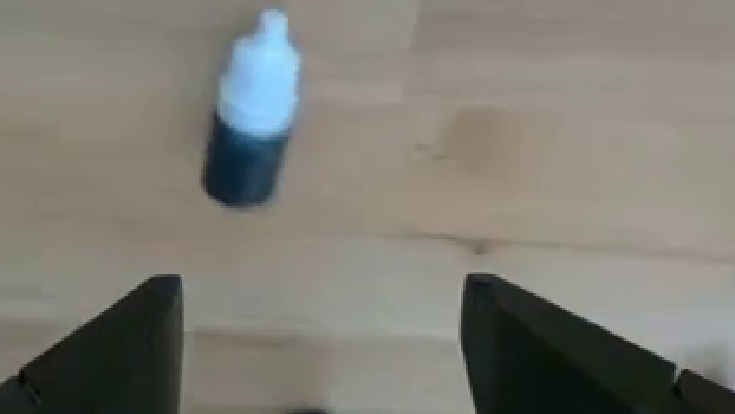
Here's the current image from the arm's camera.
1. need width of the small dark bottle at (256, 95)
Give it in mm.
17 mm
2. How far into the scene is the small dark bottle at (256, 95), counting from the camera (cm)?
16.7 cm
